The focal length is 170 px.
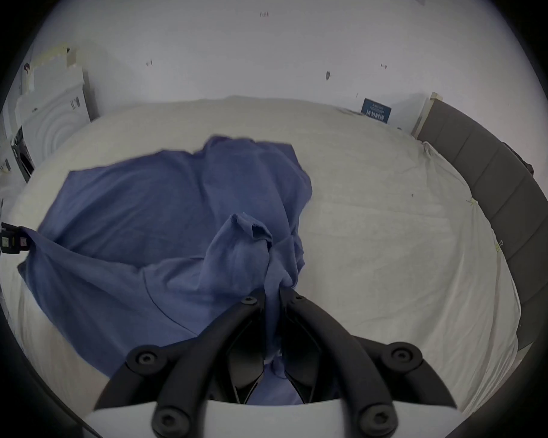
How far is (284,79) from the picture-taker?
25.02 inches

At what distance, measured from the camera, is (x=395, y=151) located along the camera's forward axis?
41.5 cm

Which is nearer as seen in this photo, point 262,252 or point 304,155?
point 262,252

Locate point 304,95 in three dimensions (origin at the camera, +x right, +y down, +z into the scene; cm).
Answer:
(14.9, -60.5, 69.1)

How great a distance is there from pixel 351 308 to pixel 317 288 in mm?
45

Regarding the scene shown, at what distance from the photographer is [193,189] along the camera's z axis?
20.9 centimetres

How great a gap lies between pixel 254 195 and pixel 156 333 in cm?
17.9

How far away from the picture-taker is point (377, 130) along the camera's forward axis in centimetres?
52.6

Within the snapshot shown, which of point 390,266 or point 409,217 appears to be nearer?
point 390,266

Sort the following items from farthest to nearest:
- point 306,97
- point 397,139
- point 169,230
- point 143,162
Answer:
point 306,97 > point 397,139 > point 143,162 > point 169,230

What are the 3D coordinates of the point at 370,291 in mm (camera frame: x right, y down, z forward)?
(108, 82, 163)

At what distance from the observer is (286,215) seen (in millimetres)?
183

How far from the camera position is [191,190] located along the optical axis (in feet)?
0.680

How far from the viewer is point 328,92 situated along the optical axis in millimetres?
662

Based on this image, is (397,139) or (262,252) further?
(397,139)

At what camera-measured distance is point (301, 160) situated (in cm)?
30.3

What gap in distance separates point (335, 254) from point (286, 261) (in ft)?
0.286

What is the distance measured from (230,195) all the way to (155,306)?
0.148 metres

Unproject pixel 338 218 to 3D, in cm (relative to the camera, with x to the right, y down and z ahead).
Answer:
(8.9, 0.0, 22.3)

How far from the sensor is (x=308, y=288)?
162 millimetres

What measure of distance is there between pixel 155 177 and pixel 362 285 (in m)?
0.318

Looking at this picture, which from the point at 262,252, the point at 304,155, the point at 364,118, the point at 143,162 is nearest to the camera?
the point at 262,252

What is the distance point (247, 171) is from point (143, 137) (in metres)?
0.379
